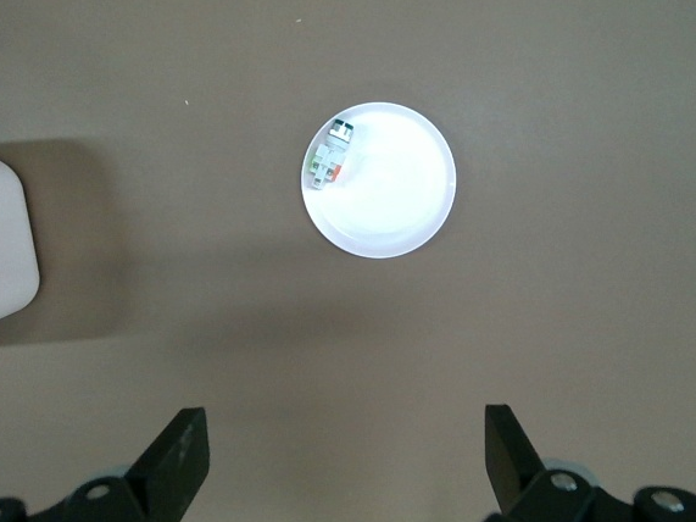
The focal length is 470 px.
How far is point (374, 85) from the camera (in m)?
0.564
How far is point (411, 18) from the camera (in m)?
0.552
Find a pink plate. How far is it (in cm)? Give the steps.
Pixel: (397, 192)
Edge pixels: (301, 180), (455, 180)
Apparent span = 455 - 301 = 154 px
Actual span ~ 18.4 cm
Distance from the camera = focal length * actual span / apparent span = 470 * 18.4 / 154 = 56.2 cm
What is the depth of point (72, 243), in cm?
59.8
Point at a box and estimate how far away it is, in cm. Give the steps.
Pixel: (1, 243)
Edge pixels: (12, 170), (12, 314)
Apparent span = 314 - 170 = 144 px
Actual span ~ 17.4 cm
Distance from the camera = focal length * actual span / apparent span = 470 * 17.4 / 144 = 56.8 cm
